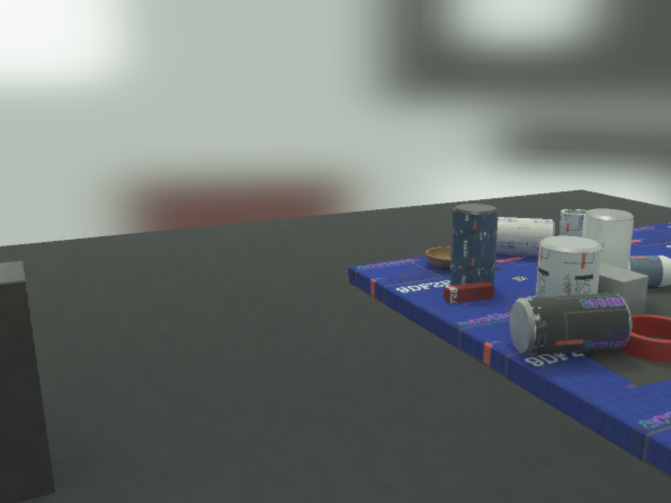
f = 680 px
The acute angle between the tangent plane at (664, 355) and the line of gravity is 0 degrees.
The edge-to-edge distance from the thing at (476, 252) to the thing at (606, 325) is 187 millimetres.
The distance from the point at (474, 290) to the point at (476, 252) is 58 millimetres.
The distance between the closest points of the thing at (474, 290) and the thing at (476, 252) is 9 millimetres.
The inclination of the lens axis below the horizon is 15 degrees.
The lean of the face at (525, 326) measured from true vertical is 1 degree.
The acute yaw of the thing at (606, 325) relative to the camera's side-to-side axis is 8 degrees.
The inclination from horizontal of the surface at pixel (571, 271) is 90 degrees.
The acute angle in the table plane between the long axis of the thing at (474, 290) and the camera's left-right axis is 16 degrees.
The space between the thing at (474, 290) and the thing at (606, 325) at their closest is 154 millimetres.
